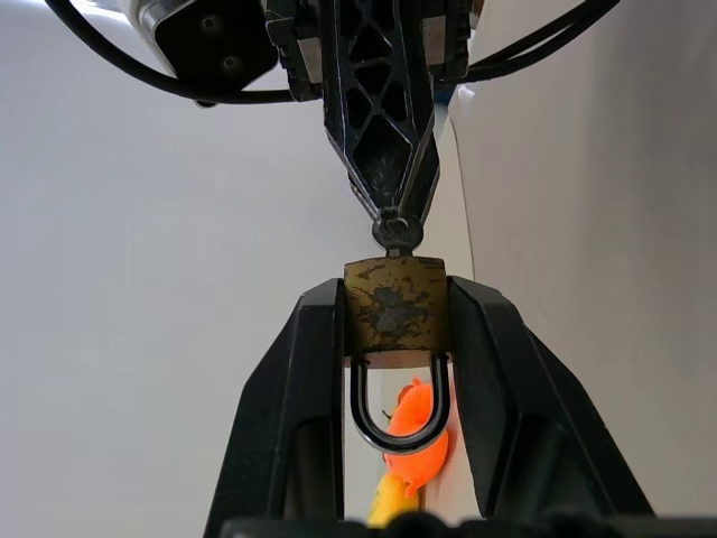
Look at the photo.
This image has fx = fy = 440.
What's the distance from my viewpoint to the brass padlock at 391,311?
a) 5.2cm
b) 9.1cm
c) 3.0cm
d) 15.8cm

b

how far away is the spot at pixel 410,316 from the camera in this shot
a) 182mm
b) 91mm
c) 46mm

b

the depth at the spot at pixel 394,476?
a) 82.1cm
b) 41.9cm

b

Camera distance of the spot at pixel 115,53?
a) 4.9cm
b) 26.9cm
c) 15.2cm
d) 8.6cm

c

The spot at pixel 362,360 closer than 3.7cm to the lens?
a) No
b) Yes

a

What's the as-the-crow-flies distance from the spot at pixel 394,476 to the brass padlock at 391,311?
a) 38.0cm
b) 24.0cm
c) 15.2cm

a

